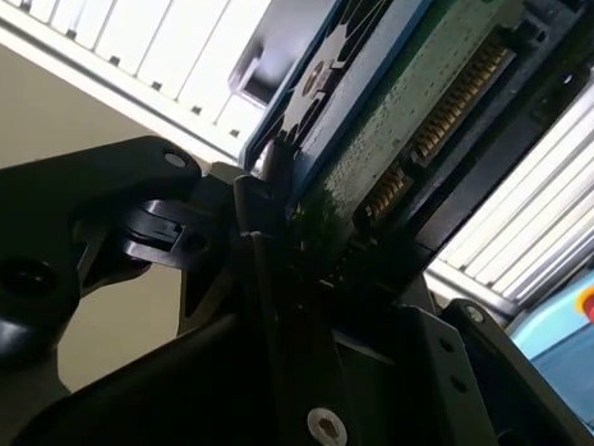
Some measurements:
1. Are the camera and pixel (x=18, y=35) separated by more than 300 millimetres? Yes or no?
Yes
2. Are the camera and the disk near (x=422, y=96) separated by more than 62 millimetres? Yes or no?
Yes
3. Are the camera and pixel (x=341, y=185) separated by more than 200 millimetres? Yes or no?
No
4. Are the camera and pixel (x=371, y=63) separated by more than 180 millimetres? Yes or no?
No
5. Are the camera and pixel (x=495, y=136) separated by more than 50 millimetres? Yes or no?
Yes
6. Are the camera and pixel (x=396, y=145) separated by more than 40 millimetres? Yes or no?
Yes
